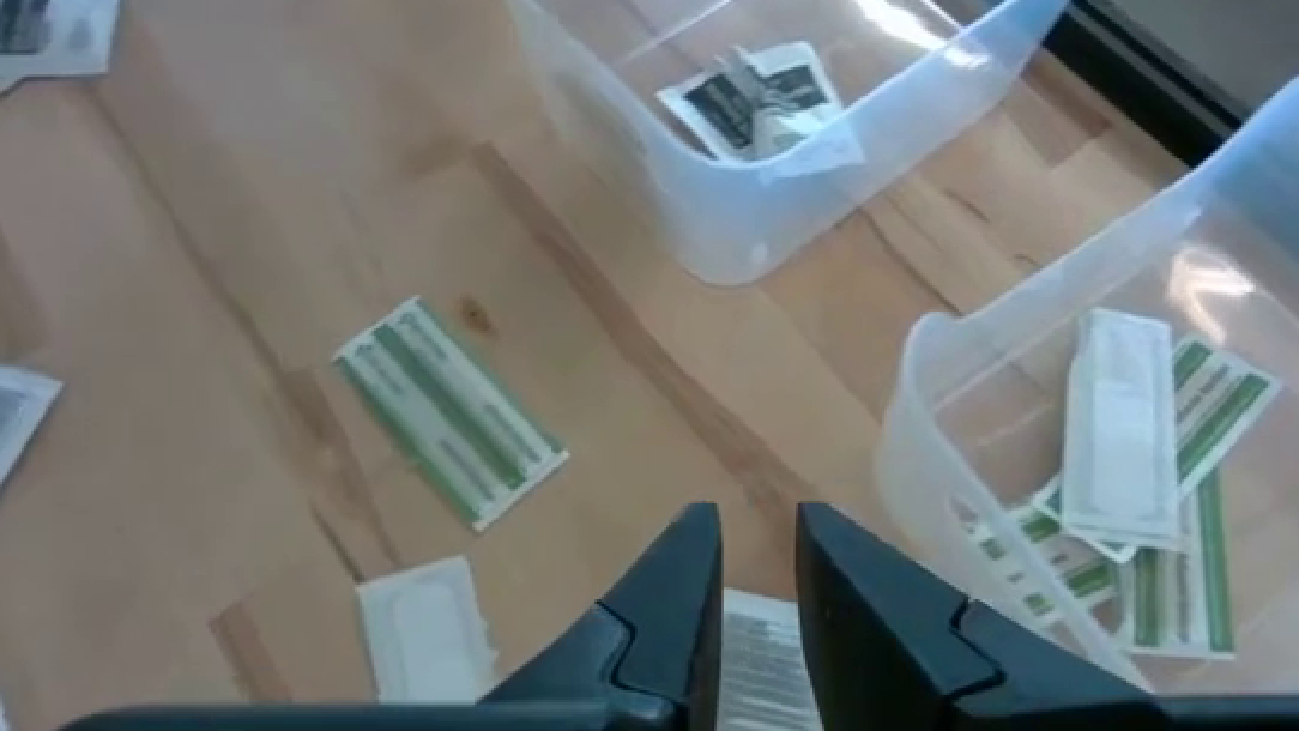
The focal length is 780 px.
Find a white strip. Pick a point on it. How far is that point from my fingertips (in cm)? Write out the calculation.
Where the fingertips would meet: pixel (776, 544), depth ≈ 10.9 cm
White strip: pixel (425, 629), depth ≈ 24.7 cm
Forward = object depth - fingertip depth = 24.7 - 10.9 = 13.8 cm
Right of the fingertips ≈ -9.8 cm
Down from the fingertips ≈ 5.1 cm
Distance = sqrt(forward^2 + right^2 + down^2) = sqrt(13.8^2 + (-9.8)^2 + 5.1^2) = 17.7 cm
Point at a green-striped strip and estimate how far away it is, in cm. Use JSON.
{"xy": [1209, 497], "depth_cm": 25.1}
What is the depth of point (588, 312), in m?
0.292
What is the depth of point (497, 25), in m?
0.347
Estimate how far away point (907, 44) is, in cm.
34.5
